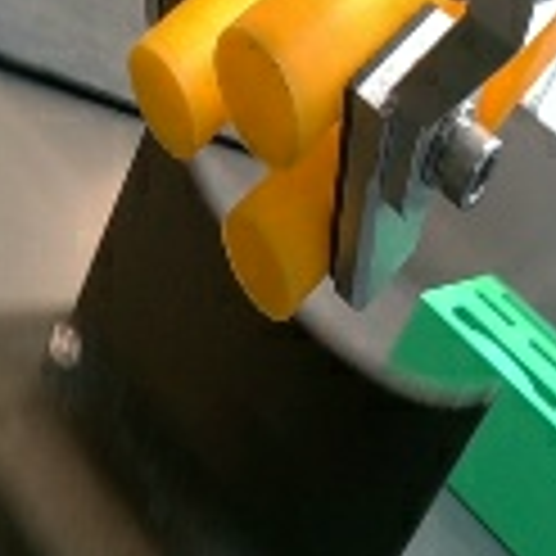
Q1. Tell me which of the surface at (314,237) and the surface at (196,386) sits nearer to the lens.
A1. surface at (314,237)

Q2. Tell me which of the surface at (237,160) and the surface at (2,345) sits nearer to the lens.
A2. surface at (2,345)

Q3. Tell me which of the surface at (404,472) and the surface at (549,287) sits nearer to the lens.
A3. surface at (404,472)

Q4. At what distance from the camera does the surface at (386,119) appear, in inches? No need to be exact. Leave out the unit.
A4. 4

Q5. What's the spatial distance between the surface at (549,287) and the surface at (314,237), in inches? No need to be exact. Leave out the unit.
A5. 19

